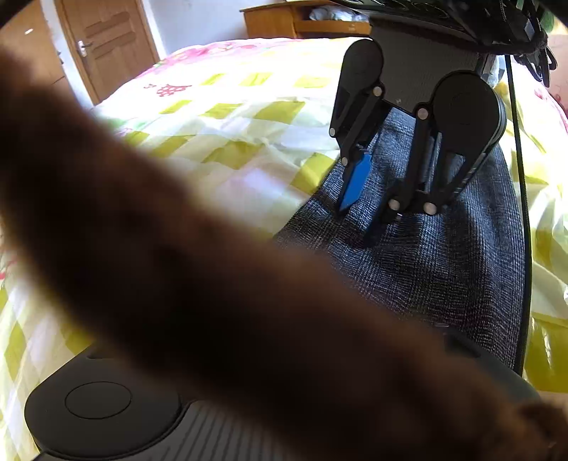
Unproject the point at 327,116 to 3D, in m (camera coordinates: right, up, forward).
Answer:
(0.052, 0.154, 0.290)

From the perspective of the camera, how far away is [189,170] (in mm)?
253

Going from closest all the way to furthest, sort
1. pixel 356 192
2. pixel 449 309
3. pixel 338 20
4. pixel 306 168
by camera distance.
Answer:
pixel 449 309 < pixel 356 192 < pixel 306 168 < pixel 338 20

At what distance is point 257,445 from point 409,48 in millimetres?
188

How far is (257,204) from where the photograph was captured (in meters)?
0.202

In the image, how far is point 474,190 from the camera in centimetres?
18.7

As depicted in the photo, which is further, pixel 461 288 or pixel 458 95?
pixel 461 288

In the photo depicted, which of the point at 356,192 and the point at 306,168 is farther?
the point at 306,168

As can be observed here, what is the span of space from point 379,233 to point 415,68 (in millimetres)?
111

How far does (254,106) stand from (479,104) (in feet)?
1.016

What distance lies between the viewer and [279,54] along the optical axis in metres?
0.544

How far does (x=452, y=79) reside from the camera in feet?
0.325

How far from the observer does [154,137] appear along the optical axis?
33.5 cm

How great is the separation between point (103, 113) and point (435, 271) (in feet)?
2.610

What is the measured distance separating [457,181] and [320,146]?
15.2 centimetres

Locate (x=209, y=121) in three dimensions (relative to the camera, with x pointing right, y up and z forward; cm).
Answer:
(-10.6, 17.3, 33.3)

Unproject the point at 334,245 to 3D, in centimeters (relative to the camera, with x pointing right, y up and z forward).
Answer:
(3.1, -0.1, 16.5)

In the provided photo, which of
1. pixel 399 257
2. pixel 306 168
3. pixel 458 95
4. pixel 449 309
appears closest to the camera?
pixel 458 95

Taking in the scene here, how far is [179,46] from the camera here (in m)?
2.047

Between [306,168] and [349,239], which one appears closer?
[349,239]

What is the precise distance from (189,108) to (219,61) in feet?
1.071

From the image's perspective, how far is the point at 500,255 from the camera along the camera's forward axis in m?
0.143

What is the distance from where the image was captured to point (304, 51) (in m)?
0.552
